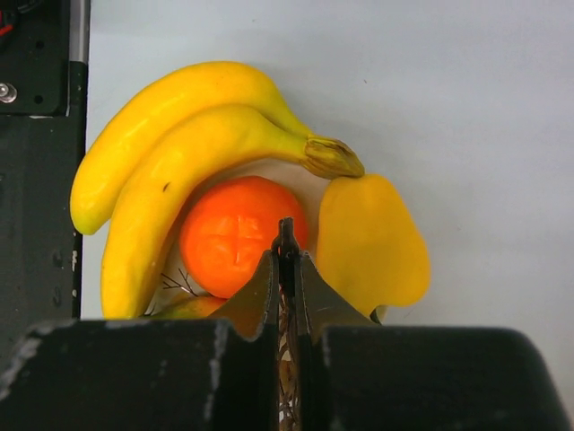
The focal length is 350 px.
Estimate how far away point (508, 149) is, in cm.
28.9
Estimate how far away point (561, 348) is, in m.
0.291
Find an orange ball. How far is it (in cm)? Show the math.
Pixel: (231, 224)
Opposite edges: (185, 265), (293, 195)
Apparent span = sqrt((293 - 185)^2 + (265 - 195)^2) = 129 px
True span: about 8.2 cm
Distance = focal length * true span / apparent span = 350 * 8.2 / 129 = 22.2 cm
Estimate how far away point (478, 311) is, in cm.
28.6
